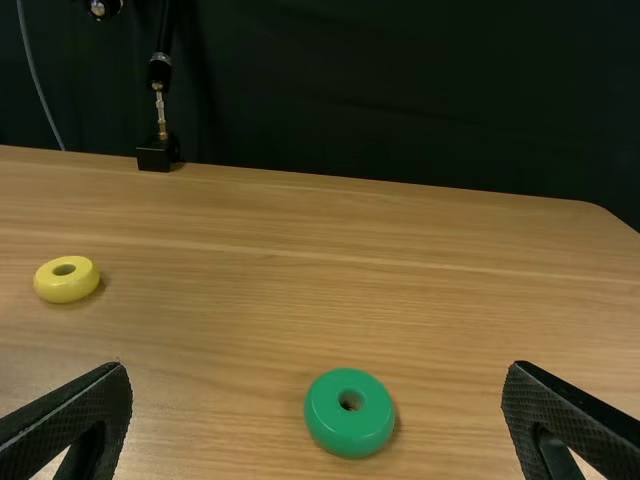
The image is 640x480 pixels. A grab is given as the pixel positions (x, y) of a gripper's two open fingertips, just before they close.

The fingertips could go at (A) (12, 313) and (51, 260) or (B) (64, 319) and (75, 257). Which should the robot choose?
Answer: B

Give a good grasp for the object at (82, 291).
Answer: [[21, 298], [113, 273]]

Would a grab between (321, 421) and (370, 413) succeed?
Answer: No

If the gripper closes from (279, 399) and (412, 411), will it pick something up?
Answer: Yes

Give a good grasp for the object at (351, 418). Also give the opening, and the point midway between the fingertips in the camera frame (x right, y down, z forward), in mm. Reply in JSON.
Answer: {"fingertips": [[289, 400], [407, 435]], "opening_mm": 78, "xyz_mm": [22, 114, 251]}

